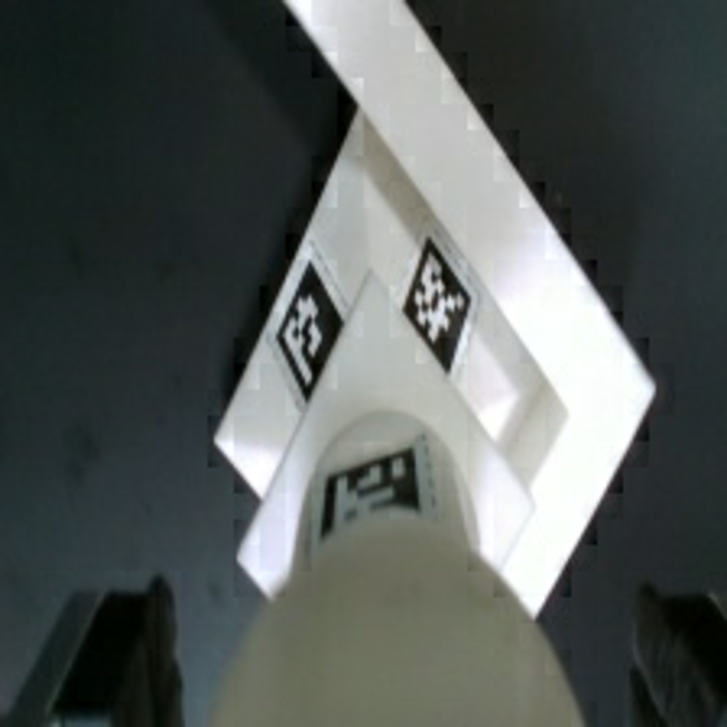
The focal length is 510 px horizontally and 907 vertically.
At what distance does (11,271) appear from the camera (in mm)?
185

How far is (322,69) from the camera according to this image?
0.581 feet

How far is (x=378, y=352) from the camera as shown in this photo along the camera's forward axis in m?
0.129

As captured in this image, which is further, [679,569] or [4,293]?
[679,569]

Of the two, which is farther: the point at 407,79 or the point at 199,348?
the point at 199,348

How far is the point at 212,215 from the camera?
0.184 m

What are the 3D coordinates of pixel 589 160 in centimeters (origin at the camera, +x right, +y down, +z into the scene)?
(7.8, -4.0, 18.3)

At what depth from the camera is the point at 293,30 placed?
17.5cm

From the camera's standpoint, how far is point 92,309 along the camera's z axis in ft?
0.616

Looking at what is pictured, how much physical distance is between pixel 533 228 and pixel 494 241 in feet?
0.039

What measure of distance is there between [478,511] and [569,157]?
9.0cm

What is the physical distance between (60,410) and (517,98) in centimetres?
18.0

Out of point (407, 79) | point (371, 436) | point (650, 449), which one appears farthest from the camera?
point (650, 449)

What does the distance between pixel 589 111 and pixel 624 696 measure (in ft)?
0.450

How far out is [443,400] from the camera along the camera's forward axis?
13.1 cm

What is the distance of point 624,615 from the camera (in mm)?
211

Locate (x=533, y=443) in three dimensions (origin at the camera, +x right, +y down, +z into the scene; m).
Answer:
(0.057, 0.017, 0.178)

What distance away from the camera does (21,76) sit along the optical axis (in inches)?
6.89

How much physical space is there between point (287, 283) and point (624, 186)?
4.82 inches

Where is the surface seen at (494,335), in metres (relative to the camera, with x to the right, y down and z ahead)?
(0.045, -0.004, 0.181)

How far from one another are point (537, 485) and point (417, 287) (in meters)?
0.055

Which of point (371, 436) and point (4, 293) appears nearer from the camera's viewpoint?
point (371, 436)

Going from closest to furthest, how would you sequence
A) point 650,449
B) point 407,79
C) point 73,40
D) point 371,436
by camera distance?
point 371,436 → point 407,79 → point 73,40 → point 650,449
